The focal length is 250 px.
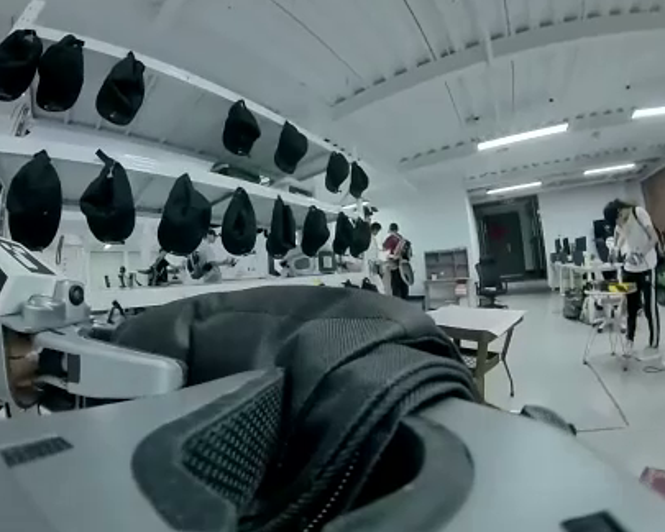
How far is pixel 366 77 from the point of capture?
2.058 m

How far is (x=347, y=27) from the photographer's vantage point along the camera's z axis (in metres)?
1.445

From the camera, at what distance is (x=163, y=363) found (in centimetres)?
12.2

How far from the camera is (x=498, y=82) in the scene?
2.025 metres

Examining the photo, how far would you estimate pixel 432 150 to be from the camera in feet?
12.207

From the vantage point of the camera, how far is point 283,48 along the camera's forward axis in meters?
1.590

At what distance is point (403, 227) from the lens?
15.769 feet

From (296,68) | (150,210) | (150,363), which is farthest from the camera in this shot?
(296,68)

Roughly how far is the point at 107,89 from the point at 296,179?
3.918 feet

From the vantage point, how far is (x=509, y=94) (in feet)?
7.190

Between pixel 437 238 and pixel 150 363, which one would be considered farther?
pixel 437 238

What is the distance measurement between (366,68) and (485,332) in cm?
236.9

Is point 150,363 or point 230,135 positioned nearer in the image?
point 150,363

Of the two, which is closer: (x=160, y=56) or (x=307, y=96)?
(x=160, y=56)

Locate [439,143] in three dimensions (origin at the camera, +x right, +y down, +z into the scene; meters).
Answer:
(1.712, -1.895, 3.505)

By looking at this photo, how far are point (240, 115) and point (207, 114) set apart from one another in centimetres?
28.0

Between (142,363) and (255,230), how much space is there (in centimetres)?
87.0

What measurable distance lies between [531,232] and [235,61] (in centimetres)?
564.2

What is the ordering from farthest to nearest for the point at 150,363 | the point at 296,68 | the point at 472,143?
the point at 472,143
the point at 296,68
the point at 150,363

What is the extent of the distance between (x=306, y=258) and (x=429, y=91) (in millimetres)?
2327

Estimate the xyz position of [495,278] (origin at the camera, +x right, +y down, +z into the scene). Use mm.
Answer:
(3117, 269, 4362)

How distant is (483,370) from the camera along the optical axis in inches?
52.26

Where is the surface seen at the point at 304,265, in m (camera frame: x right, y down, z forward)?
(-0.184, -0.004, 1.623)
